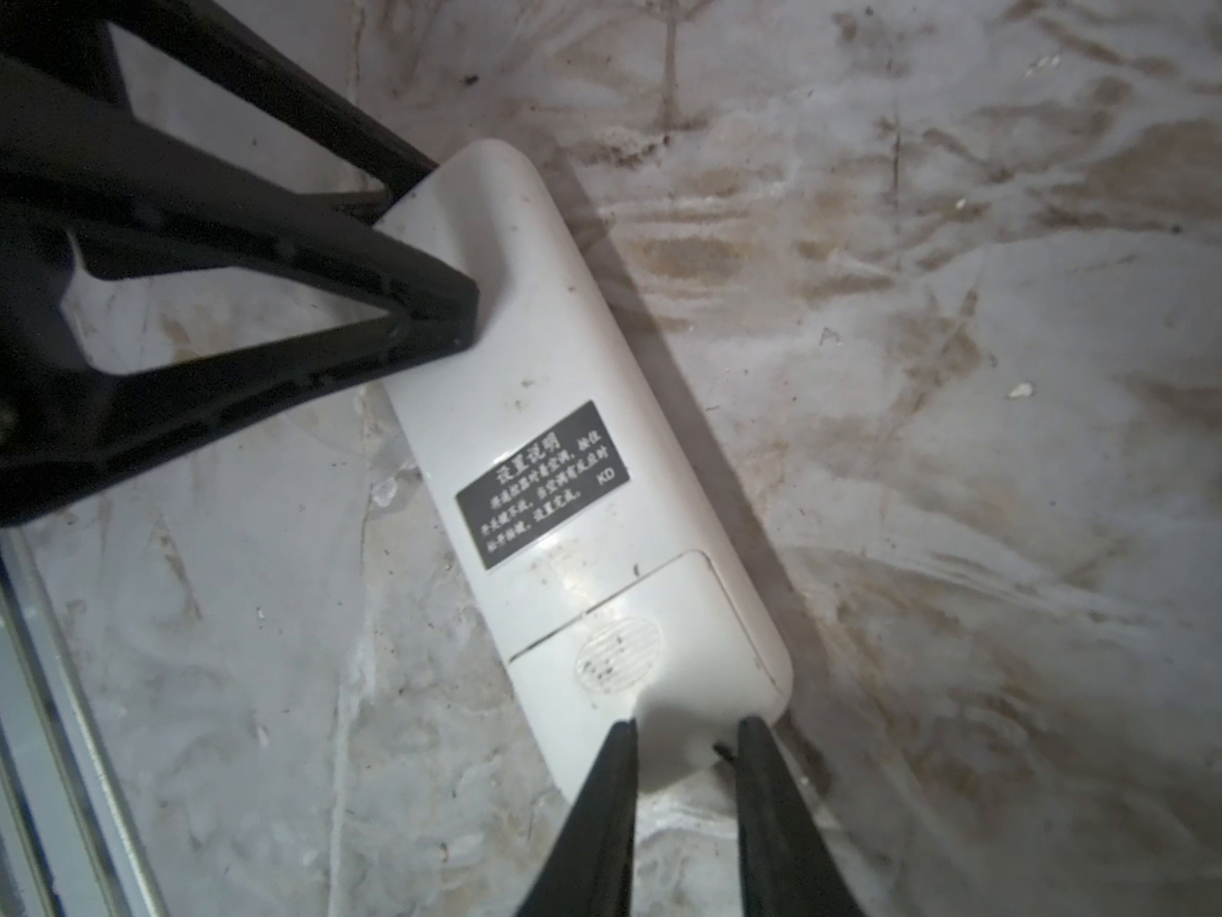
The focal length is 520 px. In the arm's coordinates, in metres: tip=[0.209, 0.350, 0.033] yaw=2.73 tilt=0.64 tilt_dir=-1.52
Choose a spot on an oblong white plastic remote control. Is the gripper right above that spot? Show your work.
Oblong white plastic remote control: pixel (568, 358)
Going straight down, the gripper lands at: (679, 748)
Error right in the image ≈ -0.023 m
Error up in the image ≈ 0.070 m
Image right, in the arm's axes = (cos(yaw), sin(yaw)) = (cos(2.73), sin(2.73)) = (-0.916, 0.400)
Image up, in the arm's axes = (-sin(yaw), cos(yaw)) = (-0.400, -0.916)
Move = error right · image right + error up · image up = -0.023 · (-0.916, 0.400) + 0.070 · (-0.400, -0.916) = (-0.007, -0.073) m
Target = tip + move = (0.209, 0.350) + (-0.007, -0.073) = (0.202, 0.277) m
Length of the move = √((-0.007)² + (-0.073)²) = 0.073 m
Lined up (within 0.02 m)? 0.073 ≥ 0.02, so no
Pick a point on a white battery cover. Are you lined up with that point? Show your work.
White battery cover: pixel (654, 627)
Going straight down, the gripper lands at: (679, 748)
Error right in the image ≈ -0.005 m
Error up in the image ≈ 0.021 m
Image right, in the arm's axes = (cos(yaw), sin(yaw)) = (cos(2.73), sin(2.73)) = (-0.916, 0.400)
Image up, in the arm's axes = (-sin(yaw), cos(yaw)) = (-0.400, -0.916)
Move = error right · image right + error up · image up = -0.005 · (-0.916, 0.400) + 0.021 · (-0.400, -0.916) = (-0.004, -0.021) m
Target = tip + move = (0.209, 0.350) + (-0.004, -0.021) = (0.205, 0.329) m
Length of the move = √((-0.004)² + (-0.021)²) = 0.021 m
Lined up (within 0.02 m)? 0.021 ≥ 0.02, so no
